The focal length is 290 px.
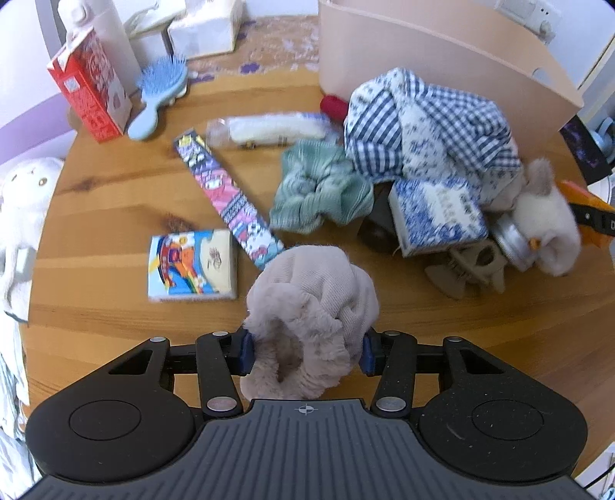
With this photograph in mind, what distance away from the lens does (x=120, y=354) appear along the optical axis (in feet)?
0.541

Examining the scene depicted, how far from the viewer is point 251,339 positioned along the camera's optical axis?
0.111 m

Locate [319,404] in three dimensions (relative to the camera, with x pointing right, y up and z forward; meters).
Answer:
(0.001, -0.035, 0.062)

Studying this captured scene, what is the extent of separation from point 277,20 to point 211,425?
1.585ft

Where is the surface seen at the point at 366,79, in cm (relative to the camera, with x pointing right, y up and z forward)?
(4.5, 15.8, 22.1)

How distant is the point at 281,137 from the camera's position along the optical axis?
0.759 feet

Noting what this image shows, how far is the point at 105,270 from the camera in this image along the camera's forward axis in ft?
0.609

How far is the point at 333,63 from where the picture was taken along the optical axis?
21.9cm

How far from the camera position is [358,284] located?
4.63 inches

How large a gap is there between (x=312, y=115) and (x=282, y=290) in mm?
195

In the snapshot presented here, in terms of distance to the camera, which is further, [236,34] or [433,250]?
[236,34]

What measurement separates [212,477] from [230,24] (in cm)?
38.6

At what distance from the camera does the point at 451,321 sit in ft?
0.630

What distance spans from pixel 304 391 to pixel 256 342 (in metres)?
0.031

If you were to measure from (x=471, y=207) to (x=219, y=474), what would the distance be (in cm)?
18.9

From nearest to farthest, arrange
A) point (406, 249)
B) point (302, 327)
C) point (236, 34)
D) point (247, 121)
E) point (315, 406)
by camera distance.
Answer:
point (315, 406) < point (302, 327) < point (406, 249) < point (247, 121) < point (236, 34)

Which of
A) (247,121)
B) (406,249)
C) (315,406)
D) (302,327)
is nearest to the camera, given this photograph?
(315,406)

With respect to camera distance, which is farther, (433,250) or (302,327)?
(433,250)

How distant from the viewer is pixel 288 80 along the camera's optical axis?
278 millimetres

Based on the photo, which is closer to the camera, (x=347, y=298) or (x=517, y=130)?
(x=347, y=298)

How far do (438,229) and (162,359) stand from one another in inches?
6.13

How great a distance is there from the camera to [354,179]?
180 mm

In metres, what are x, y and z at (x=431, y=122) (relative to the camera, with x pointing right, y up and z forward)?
(0.079, 0.091, 0.172)
